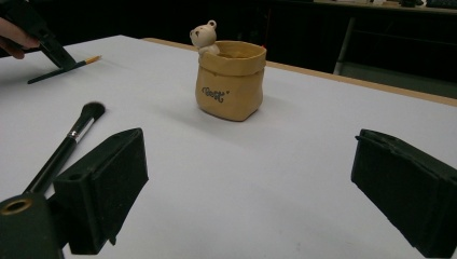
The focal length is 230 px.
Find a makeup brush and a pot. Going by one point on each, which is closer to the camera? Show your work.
Makeup brush: at (69, 139), depth ≈ 23.1 cm
Pot: at (232, 87), depth ≈ 26.0 cm
Depths: 23.1 < 26.0
Closer to the camera: makeup brush
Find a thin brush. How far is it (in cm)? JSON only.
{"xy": [80, 64], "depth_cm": 43.9}
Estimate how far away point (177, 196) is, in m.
0.188
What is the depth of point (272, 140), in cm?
25.5
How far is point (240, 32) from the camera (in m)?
1.791
